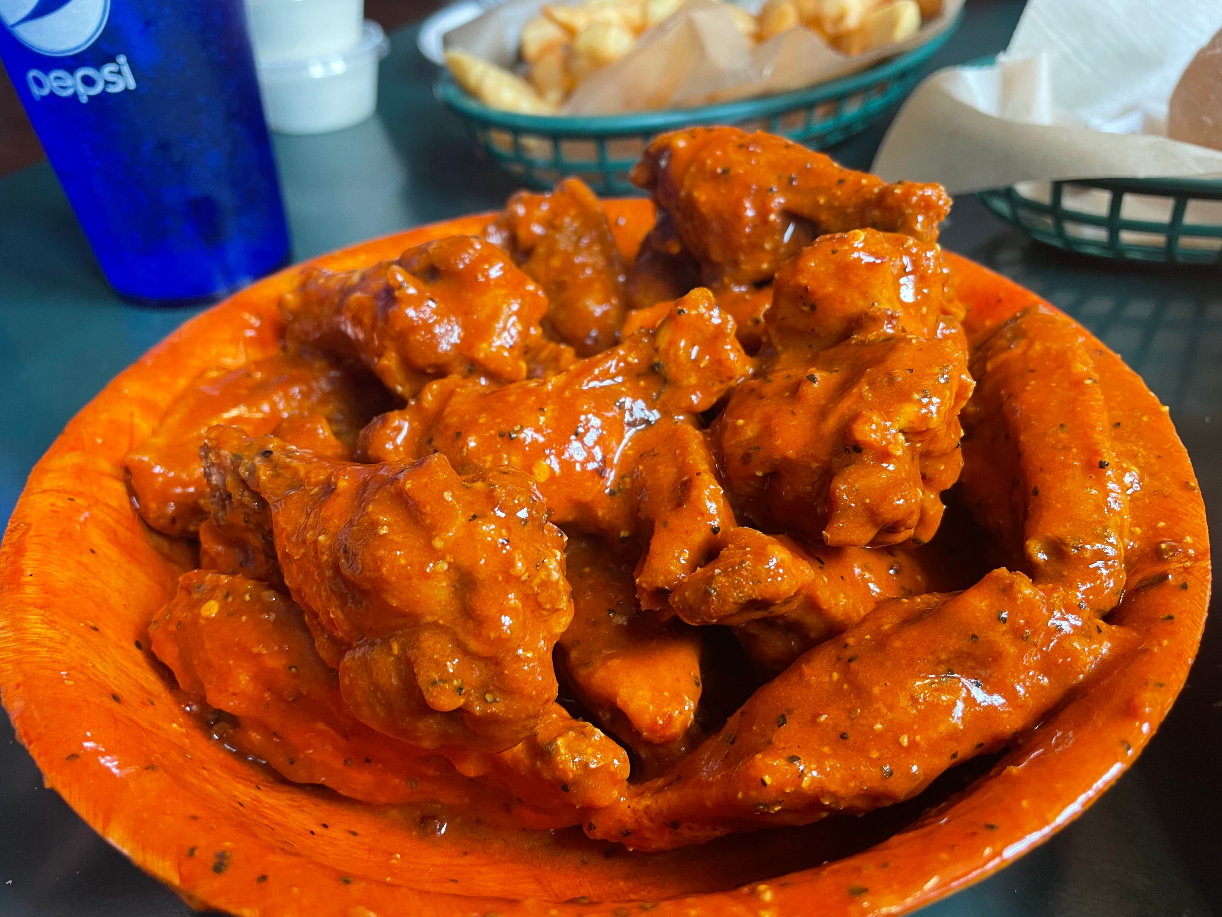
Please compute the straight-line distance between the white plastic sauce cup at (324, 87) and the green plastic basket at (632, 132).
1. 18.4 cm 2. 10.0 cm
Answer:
1
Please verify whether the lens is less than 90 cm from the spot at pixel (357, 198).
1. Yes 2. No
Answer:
1
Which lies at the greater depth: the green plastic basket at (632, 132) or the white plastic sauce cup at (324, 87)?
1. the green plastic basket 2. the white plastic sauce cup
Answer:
2
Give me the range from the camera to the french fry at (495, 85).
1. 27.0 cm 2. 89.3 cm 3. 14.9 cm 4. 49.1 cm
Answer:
4
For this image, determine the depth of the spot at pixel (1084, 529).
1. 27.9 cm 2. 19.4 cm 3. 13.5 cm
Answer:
1
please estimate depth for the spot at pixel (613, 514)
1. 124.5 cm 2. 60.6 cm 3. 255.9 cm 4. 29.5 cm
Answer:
4
